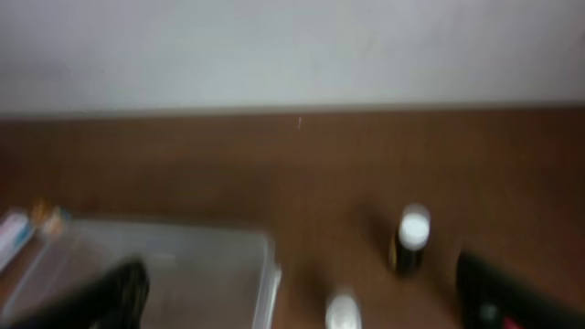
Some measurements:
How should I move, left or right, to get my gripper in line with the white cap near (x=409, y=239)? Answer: Right.
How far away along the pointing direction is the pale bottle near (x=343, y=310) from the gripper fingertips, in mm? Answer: 128 mm.
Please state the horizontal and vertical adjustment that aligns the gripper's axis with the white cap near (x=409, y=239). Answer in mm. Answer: Right by 130 mm, down by 141 mm.
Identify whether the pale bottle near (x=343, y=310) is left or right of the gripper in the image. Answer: Right.
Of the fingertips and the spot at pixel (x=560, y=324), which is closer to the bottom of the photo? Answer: The spot at pixel (x=560, y=324).
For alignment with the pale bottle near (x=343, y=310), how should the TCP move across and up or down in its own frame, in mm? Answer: Right by 51 mm, down by 175 mm.
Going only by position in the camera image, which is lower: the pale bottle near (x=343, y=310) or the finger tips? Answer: The pale bottle near (x=343, y=310).
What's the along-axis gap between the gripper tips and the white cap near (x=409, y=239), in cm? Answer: 19.1 cm.
